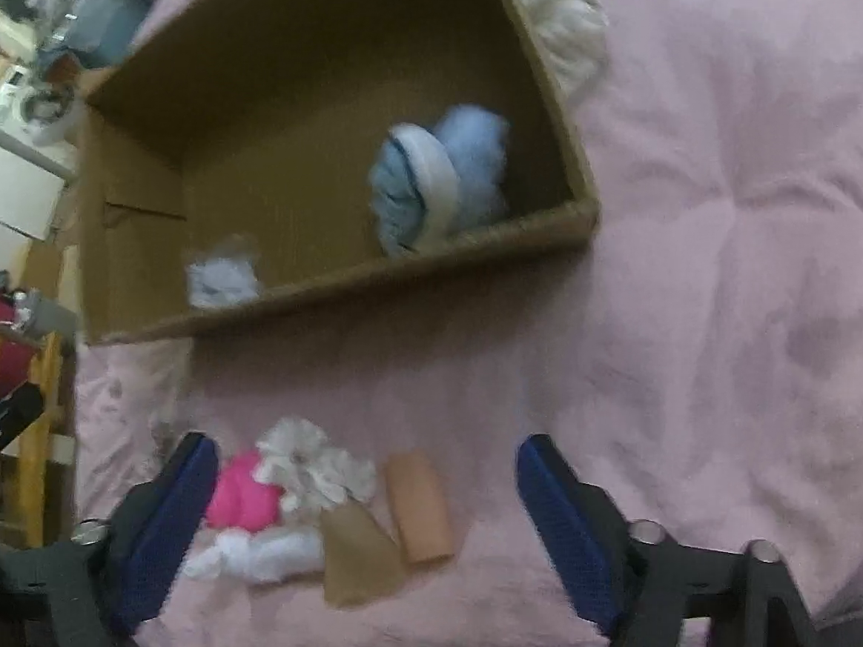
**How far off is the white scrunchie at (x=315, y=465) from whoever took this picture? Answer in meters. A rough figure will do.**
0.21 meters from the camera.

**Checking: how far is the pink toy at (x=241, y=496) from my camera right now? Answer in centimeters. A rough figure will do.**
22 centimeters, roughly.

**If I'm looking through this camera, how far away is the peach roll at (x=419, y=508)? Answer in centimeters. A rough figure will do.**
Estimated at 18 centimeters.

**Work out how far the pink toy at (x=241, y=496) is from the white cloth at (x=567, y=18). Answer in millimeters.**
About 333 millimeters.

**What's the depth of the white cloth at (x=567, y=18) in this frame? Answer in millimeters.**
Around 212 millimeters.

